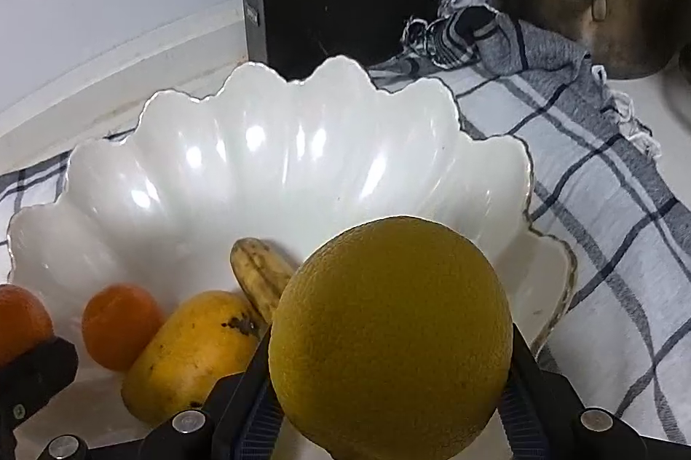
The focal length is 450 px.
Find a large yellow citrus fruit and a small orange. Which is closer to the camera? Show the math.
Large yellow citrus fruit: pixel (392, 342), depth ≈ 8.0 cm
Small orange: pixel (123, 327), depth ≈ 18.1 cm
Depths: 8.0 < 18.1
Answer: large yellow citrus fruit
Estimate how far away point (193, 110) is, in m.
0.264
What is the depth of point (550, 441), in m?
0.069
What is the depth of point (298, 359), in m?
0.083
